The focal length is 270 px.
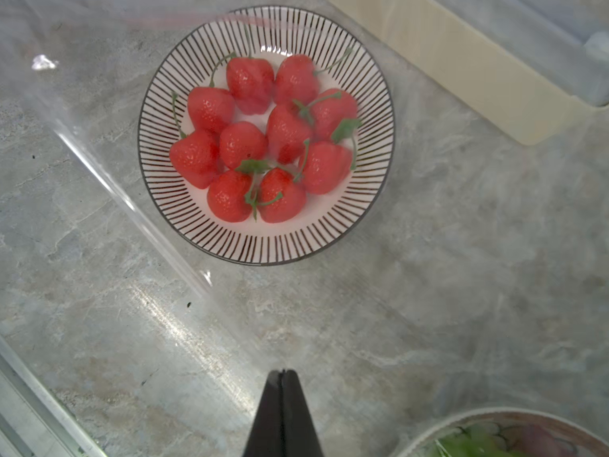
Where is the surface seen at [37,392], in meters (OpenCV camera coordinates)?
(-0.227, 0.130, 0.212)

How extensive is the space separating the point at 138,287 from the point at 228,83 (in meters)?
0.183

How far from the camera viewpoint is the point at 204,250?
0.205 m

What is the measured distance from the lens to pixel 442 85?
0.867ft

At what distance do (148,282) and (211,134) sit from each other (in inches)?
5.24

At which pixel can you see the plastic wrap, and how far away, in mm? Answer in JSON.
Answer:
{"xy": [128, 201], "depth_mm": 240}

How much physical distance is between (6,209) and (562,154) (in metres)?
0.516

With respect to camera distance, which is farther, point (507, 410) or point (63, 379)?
point (63, 379)

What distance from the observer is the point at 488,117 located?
0.259m

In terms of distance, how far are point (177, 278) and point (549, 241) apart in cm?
32.7

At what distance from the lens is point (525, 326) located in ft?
0.768

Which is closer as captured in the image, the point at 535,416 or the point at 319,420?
the point at 319,420

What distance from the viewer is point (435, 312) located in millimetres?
234

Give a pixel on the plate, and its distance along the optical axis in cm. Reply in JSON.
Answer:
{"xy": [374, 118], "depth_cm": 22.7}

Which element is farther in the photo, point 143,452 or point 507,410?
point 143,452

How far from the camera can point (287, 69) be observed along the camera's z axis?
0.220m

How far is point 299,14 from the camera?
0.235 metres

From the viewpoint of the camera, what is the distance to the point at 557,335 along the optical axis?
9.19 inches

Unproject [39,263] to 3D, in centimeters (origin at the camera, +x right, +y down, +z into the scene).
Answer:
(-24.1, 3.0, 22.9)
